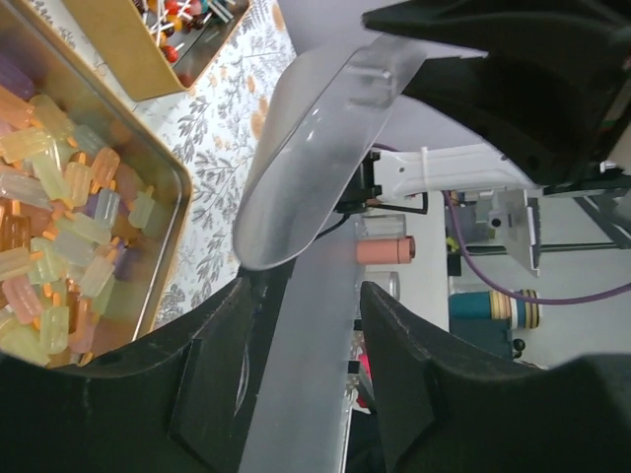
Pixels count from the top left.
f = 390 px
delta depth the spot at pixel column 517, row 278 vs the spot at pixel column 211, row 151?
approximately 242.8 centimeters
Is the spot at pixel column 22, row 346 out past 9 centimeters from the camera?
yep
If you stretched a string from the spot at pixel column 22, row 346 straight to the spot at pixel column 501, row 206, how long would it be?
approximately 105.0 centimeters
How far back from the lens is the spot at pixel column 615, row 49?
approximately 13.9 centimeters
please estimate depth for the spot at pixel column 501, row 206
approximately 100.9 centimeters
